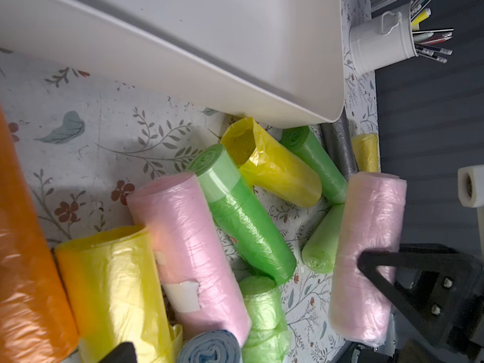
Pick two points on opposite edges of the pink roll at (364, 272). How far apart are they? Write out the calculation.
True size: about 13.5 cm
Edges: (355, 340), (378, 172)
Size in the image = sqrt((378 - 355)^2 + (340 - 172)^2) = 170 px
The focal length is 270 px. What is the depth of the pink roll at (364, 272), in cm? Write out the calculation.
Distance from the camera = focal length * true size / size in the image = 270 * 13.5 / 170 = 21.4 cm
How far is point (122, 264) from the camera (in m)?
0.143
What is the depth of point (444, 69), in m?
0.633
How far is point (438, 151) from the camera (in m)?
0.650
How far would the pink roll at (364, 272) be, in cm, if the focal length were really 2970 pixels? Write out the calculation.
Distance from the camera = focal length * true size / size in the image = 2970 * 13.5 / 170 = 235.9 cm
